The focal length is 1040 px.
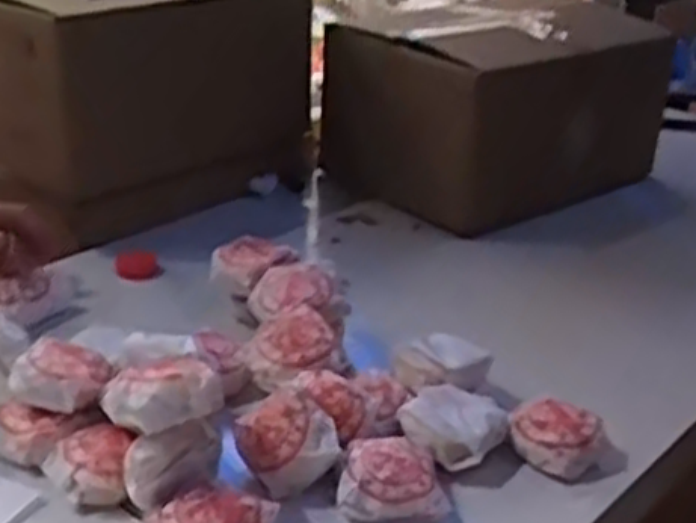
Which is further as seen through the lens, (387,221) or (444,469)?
(387,221)

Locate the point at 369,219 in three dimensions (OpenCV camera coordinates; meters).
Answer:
(0.023, -0.046, 1.148)

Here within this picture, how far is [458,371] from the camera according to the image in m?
0.78

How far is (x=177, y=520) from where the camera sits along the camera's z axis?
653 mm

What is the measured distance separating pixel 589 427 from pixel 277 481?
227mm

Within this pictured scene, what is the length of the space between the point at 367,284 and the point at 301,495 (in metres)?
0.53

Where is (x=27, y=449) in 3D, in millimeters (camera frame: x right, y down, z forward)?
(-223, 131, 727)

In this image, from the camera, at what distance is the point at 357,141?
4.072ft

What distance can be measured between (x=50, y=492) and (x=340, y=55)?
631mm

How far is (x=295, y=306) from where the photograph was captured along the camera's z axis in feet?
2.77

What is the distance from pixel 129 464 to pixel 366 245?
54.8 cm

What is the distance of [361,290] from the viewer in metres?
1.22

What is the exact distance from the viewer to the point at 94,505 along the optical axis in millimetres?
696

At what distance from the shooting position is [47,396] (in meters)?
0.73

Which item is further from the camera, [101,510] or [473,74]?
[473,74]

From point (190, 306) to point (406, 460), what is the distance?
0.33 meters

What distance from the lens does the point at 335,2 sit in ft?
9.26

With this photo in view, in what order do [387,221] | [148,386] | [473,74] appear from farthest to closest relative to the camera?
[387,221] > [473,74] > [148,386]

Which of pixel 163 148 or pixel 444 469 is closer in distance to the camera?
pixel 444 469

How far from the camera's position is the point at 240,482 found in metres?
0.73

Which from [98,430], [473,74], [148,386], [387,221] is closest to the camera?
[148,386]

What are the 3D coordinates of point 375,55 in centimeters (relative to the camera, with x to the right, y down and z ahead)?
(3.0, -22.3, 113.1)

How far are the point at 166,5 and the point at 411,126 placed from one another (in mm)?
294
